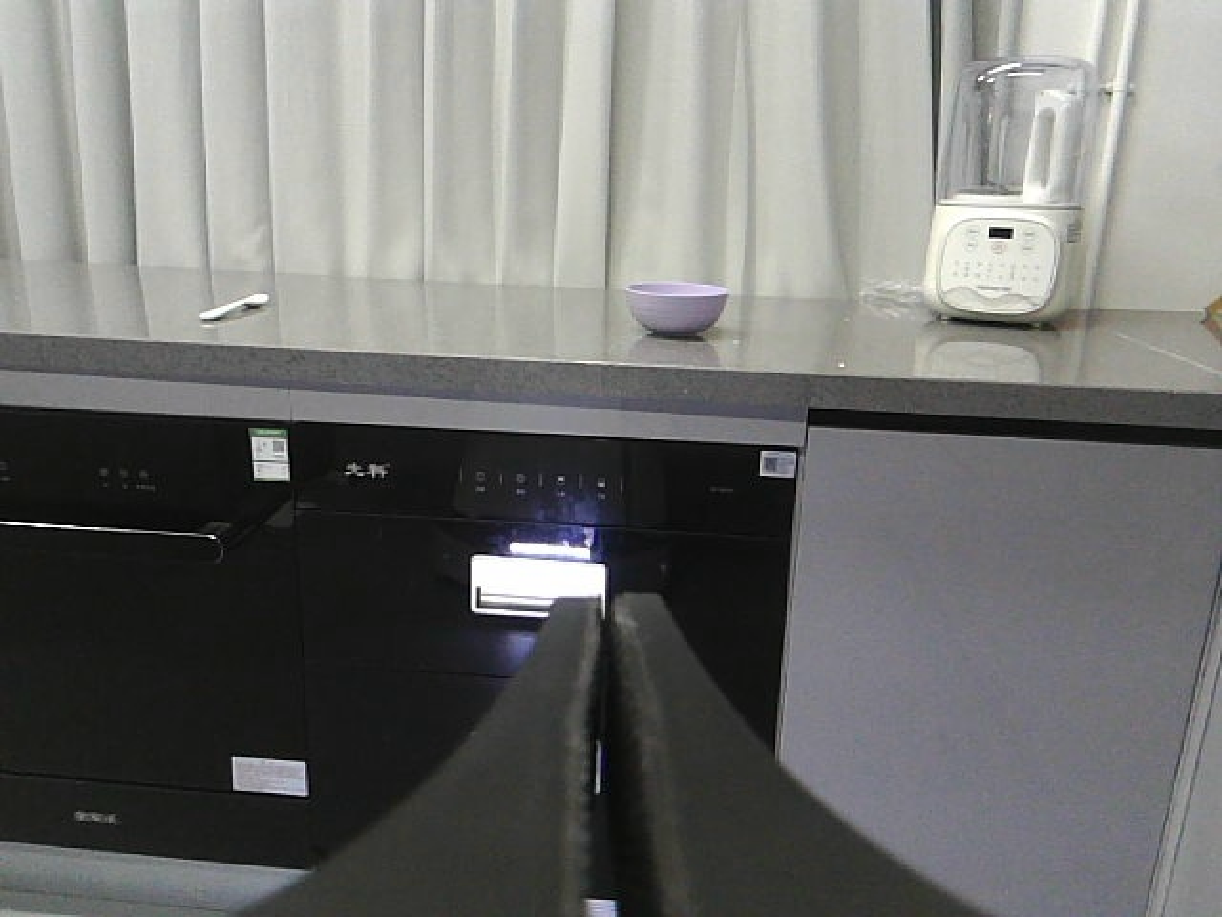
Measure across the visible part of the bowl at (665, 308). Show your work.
Real size: about 11.4 cm
Endpoints: (631, 308), (722, 308)
Apparent size = 722 - 631 = 91 px
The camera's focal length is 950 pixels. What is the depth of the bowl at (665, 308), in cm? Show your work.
Depth = focal length * real size / apparent size = 950 * 11.4 / 91 = 119.0 cm
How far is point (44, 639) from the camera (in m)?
1.210
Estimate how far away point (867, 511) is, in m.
1.053
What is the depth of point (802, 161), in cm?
157.7
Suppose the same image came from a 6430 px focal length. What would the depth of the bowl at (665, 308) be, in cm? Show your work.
Depth = focal length * real size / apparent size = 6430 * 11.4 / 91 = 805.5 cm
